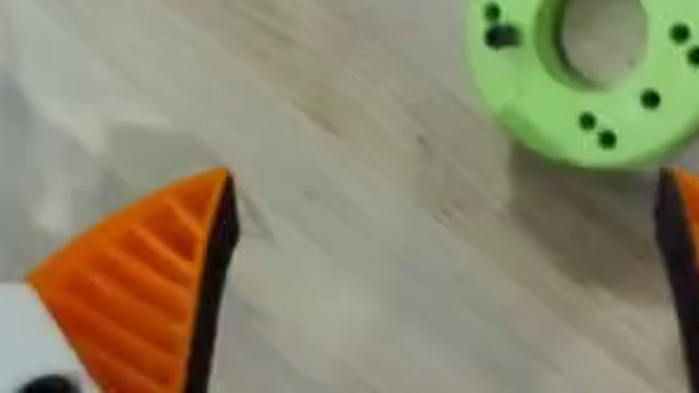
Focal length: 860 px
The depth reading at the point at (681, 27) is 25.5cm.
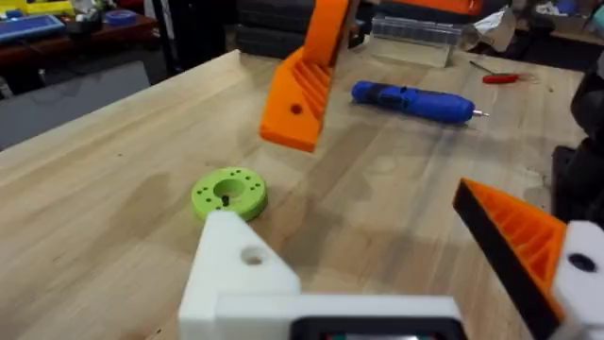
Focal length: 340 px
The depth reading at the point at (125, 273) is 34.0cm.
